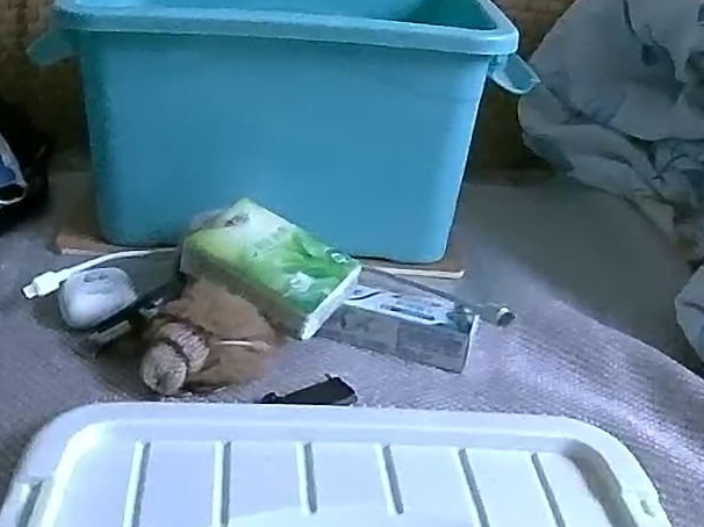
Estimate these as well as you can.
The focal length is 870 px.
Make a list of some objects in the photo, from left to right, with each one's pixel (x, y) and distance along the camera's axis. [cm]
- brown plush toy: [210, 337]; 39.6 cm
- green tissue pack: [249, 250]; 41.5 cm
- small grey box: [435, 331]; 43.2 cm

